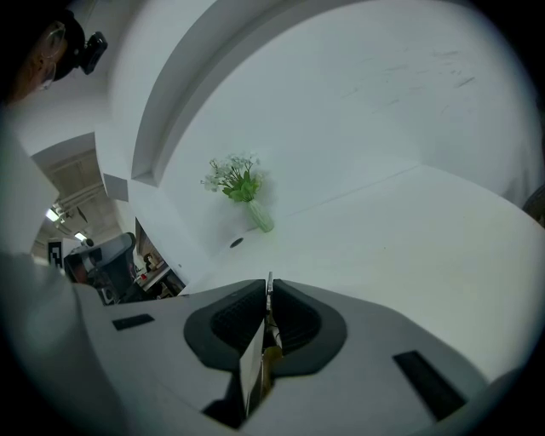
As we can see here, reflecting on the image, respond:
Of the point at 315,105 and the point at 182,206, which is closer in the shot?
the point at 315,105

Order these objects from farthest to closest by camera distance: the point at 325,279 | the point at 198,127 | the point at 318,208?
the point at 198,127
the point at 318,208
the point at 325,279

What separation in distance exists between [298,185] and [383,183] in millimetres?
261

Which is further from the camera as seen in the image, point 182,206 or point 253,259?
point 182,206

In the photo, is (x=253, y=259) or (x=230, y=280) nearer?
(x=230, y=280)

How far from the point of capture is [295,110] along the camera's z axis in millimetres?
311

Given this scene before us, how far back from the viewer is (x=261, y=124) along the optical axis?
366mm

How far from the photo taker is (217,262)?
480mm

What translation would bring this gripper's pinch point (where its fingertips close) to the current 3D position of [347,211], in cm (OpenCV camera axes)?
(20.5, -6.7, 20.7)

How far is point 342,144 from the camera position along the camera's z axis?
0.308m

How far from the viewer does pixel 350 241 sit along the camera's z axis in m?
0.241

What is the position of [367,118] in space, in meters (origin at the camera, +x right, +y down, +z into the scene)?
(0.256, -0.265, 0.249)

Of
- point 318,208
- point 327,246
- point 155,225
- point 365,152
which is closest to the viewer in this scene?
point 327,246

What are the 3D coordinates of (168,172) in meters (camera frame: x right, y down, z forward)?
(-0.666, -0.285, 0.666)

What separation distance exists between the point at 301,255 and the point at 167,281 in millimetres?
1810

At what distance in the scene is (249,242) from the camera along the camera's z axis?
496 millimetres

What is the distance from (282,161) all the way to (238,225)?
36.6 cm

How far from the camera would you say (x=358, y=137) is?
0.925ft

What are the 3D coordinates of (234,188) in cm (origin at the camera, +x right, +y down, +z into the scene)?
(-11.3, -8.5, 37.1)

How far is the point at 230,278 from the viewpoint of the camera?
34.3 cm

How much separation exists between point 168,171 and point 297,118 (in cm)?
81.5

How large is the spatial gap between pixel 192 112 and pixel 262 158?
1.371 feet

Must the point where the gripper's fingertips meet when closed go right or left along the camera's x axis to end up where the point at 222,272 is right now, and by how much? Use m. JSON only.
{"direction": "left", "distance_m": 0.157}

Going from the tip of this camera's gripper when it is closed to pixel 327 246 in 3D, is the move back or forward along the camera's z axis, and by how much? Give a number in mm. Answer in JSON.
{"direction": "forward", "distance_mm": 159}

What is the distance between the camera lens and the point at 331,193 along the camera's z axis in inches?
15.10

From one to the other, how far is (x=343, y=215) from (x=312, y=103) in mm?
325

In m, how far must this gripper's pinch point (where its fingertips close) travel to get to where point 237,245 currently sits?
0.448
